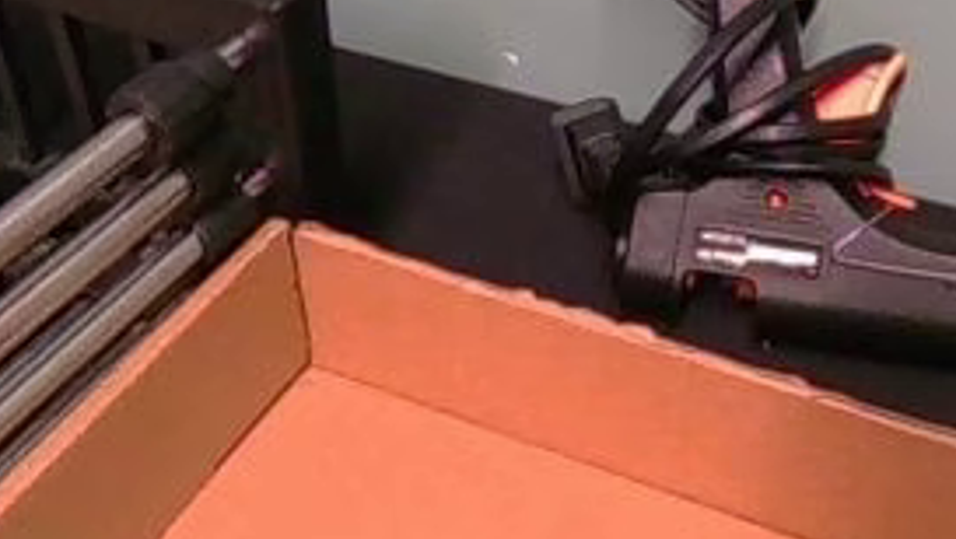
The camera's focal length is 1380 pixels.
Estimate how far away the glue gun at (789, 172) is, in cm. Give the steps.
Physical size ~ 8.3 cm
Edge pixels: (621, 303), (906, 82)
Size in pixels = sqrt((906 - 621)**2 + (303 - 82)**2) = 361 px
Depth = focal length * physical size / size in pixels = 1380 * 8.3 / 361 = 31.7 cm
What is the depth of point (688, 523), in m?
0.277
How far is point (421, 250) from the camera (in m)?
0.345
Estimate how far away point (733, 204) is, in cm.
31.0
